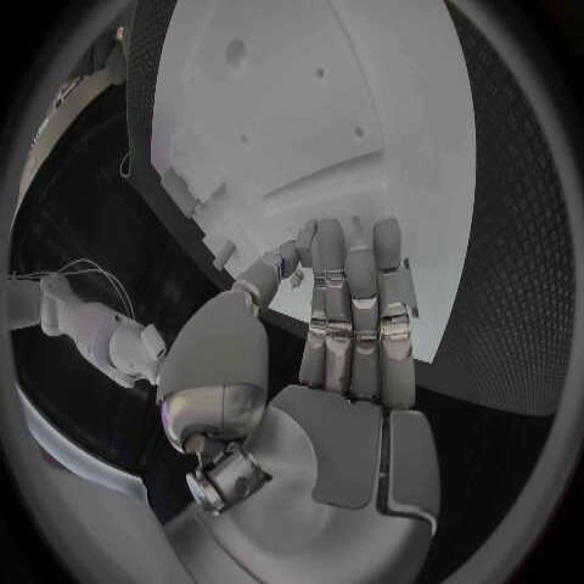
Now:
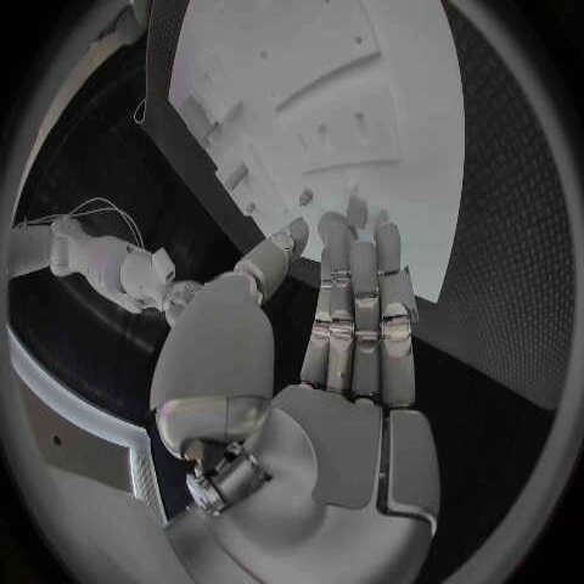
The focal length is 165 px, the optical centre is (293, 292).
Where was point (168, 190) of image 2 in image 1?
[158, 247]
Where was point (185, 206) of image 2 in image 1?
[175, 263]
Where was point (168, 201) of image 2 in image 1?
[158, 258]
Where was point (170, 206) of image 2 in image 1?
[161, 263]
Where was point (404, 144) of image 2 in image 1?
[405, 241]
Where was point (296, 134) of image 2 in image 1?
[287, 226]
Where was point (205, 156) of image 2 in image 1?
[193, 222]
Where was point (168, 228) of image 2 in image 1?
[159, 285]
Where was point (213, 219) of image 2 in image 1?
[204, 275]
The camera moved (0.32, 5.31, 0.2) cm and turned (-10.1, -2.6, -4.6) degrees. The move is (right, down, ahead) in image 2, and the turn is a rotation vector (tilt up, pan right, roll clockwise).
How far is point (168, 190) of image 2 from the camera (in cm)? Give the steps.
Same point in image 1: (158, 247)
Lens distortion: too large to triangulate
Depth ≈ 50.9 cm
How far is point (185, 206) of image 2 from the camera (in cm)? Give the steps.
Same point in image 1: (175, 263)
Lens distortion: too large to triangulate
Depth ≈ 57.3 cm
